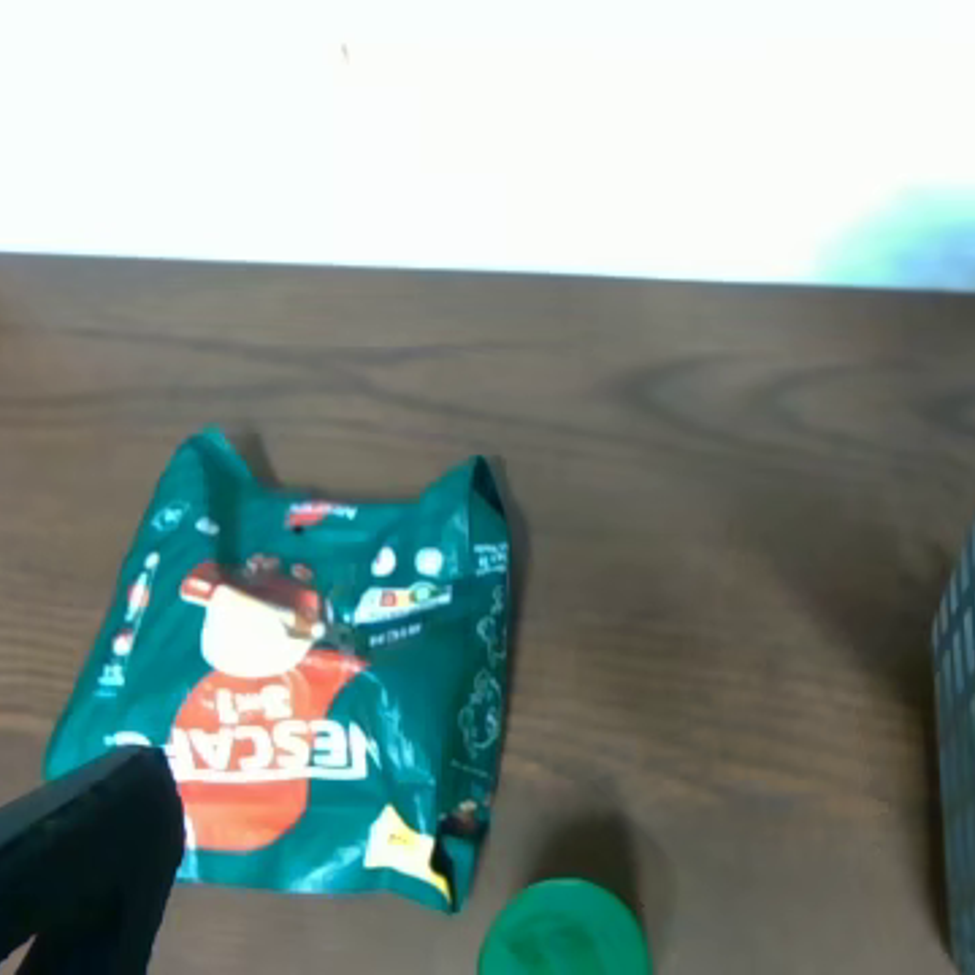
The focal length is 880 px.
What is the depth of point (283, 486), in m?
0.540
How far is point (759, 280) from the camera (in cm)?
61.9
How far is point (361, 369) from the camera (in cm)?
58.7
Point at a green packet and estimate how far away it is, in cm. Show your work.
Position in the image: (301, 648)
Endpoints: (96, 642), (505, 688)
Apparent size = sqrt((505 - 96)^2 + (688 - 642)^2) = 412 px
Real size: about 19.3 cm
Depth = focal length * real size / apparent size = 880 * 19.3 / 412 = 41.2 cm
